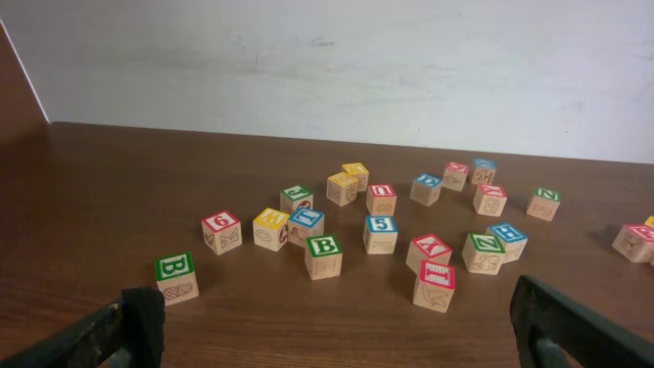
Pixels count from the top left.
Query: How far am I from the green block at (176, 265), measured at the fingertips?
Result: I'd put it at 23.8 cm.
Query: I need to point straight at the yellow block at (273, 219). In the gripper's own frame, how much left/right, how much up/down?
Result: It's 5.7 cm to the left and 11.8 cm down.
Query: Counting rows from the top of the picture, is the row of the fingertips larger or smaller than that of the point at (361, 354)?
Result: The row number is smaller for the fingertips.
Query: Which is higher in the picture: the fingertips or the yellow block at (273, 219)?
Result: The yellow block at (273, 219) is higher in the picture.
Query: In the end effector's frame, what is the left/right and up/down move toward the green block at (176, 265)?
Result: The alignment correction needed for the green block at (176, 265) in the gripper frame is 13.2 cm to the left and 11.9 cm down.
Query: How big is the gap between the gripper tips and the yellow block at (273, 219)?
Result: About 26.7 cm straight-line.
